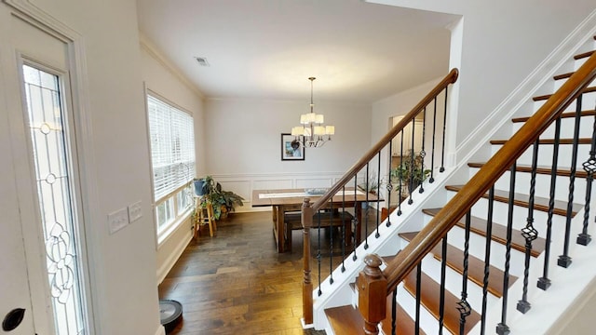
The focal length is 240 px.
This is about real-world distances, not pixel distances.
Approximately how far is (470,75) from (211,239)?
12.9 feet

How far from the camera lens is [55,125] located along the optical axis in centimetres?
103

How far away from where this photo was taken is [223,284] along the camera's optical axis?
2.63 metres

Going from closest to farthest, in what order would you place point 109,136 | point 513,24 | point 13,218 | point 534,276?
point 13,218
point 534,276
point 109,136
point 513,24

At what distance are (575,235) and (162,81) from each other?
147 inches

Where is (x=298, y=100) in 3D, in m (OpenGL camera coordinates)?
(0.01, 1.53, -5.51)

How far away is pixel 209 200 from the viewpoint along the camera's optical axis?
13.8 feet

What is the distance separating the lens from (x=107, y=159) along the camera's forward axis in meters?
1.28

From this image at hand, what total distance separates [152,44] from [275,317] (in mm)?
2932

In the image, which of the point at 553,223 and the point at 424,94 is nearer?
the point at 553,223

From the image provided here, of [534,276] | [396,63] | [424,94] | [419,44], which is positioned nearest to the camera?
[534,276]

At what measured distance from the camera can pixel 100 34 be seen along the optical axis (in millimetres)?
1247

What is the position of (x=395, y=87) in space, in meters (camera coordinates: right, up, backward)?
(1.77, 1.46, -4.36)

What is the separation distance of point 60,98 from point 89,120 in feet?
0.45

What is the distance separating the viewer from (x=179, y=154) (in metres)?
3.70

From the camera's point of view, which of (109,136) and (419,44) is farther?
(419,44)

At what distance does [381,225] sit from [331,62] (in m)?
2.10

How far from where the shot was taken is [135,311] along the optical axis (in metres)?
1.52

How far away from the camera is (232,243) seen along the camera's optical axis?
146 inches

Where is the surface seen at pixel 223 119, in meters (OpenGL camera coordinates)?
(-1.66, 1.06, -5.31)

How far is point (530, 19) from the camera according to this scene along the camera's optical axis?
2105mm

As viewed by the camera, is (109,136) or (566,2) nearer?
(109,136)

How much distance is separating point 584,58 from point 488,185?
2347 mm
